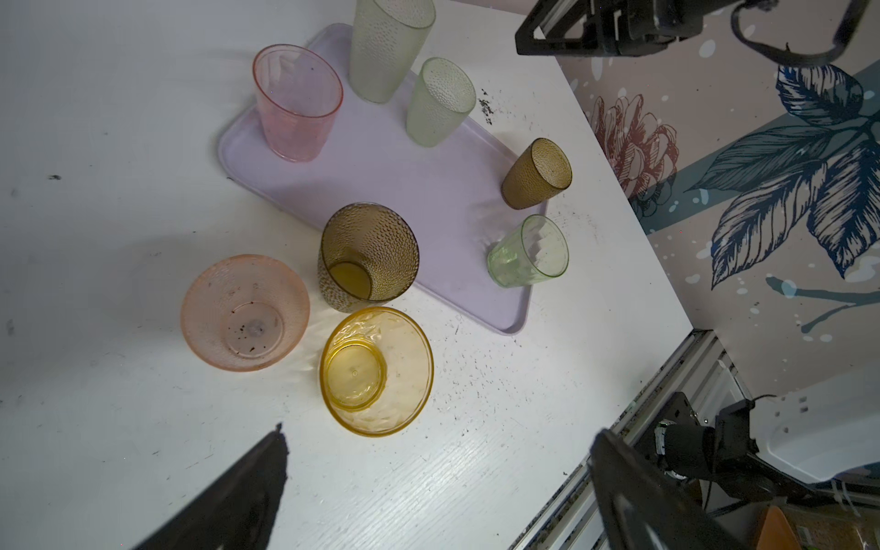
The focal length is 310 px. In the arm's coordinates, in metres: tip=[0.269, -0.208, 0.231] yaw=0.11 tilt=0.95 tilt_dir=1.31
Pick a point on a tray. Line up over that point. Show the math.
Tray: pixel (438, 186)
Where the gripper would land: (344, 427)
Offset right in the picture: about 0.110 m
Offset up in the picture: about 0.265 m
Picture right, in the arm's axes = (cos(yaw), sin(yaw)) = (cos(0.11), sin(0.11)) = (0.994, 0.110)
Picture up, in the arm's axes = (-sin(yaw), cos(yaw)) = (-0.110, 0.994)
Move = offset right * picture right + offset up * picture up = 0.110 * (0.994, 0.110) + 0.265 * (-0.110, 0.994) = (0.080, 0.276) m
Target = tip + move = (0.269, -0.208) + (0.080, 0.276) = (0.349, 0.068) m
Length of the move = sqrt(0.080^2 + 0.276^2) = 0.287 m
Lined up before moving (within 0.02 m)? 0.287 >= 0.02, so no
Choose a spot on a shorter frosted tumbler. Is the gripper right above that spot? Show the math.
Shorter frosted tumbler: pixel (426, 124)
Where the gripper would land: (344, 427)
Offset right in the picture: about 0.071 m
Offset up in the picture: about 0.309 m
Picture right, in the arm's axes = (cos(yaw), sin(yaw)) = (cos(0.11), sin(0.11)) = (0.994, 0.110)
Picture up, in the arm's axes = (-sin(yaw), cos(yaw)) = (-0.110, 0.994)
Move = offset right * picture right + offset up * picture up = 0.071 * (0.994, 0.110) + 0.309 * (-0.110, 0.994) = (0.037, 0.315) m
Target = tip + move = (0.269, -0.208) + (0.037, 0.315) = (0.306, 0.107) m
Length of the move = sqrt(0.037^2 + 0.315^2) = 0.317 m
Lined up (within 0.02 m)? 0.317 >= 0.02, so no
